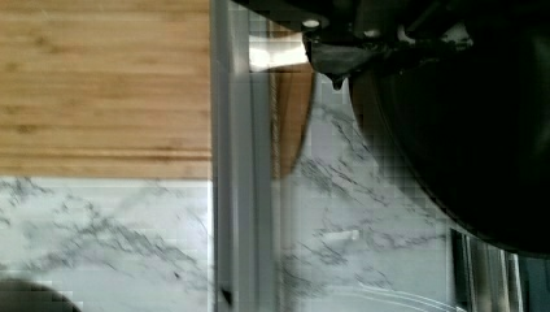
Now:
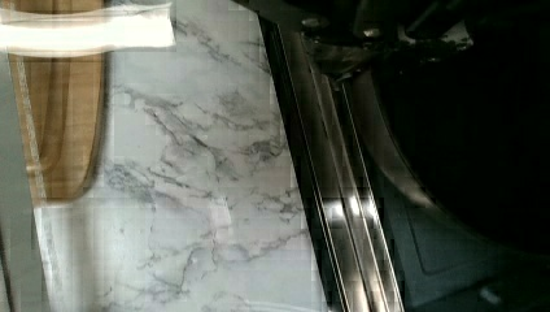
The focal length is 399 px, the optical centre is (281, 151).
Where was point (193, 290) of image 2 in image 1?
[350, 260]
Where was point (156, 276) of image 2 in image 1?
[325, 243]
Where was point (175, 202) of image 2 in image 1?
[345, 193]
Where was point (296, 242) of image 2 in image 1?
[435, 243]
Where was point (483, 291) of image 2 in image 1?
out of view
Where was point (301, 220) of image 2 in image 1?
[442, 227]
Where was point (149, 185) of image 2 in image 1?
[329, 177]
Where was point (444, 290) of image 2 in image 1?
out of view
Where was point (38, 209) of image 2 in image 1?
[274, 183]
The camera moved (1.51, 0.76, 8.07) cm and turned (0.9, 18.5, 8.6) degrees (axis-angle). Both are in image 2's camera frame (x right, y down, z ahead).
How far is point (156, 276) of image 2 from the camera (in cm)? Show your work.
Match in image 1: (325, 243)
Lens distortion: small
Without the rotation = (325, 243) rotated by (-0.9, -18.5, -8.6) degrees = (209, 253)
Shift in x = 209 - 156 = 53 px
Pixels from centre = 209 - 281 = -72 px
Depth = (focal length * move right - pixels from centre * move ahead) / shift = (399 * 1.51 - (-72) * 8.07) / 53 = (602.49 - (-581.04)) / 53 = 1183.53 / 53 = 22.3 cm
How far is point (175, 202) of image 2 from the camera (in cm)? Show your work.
Match in image 1: (345, 193)
Lens distortion: small
Without the rotation = (345, 193) rotated by (-0.9, -18.5, -8.6) degrees = (222, 199)
Shift in x = 222 - 175 = 47 px
Pixels from centre = 222 - 281 = -59 px
Depth = (focal length * move right - pixels from centre * move ahead) / shift = (399 * 1.51 - (-59) * 8.07) / 47 = (602.49 - (-476.13)) / 47 = 1078.62 / 47 = 22.9 cm
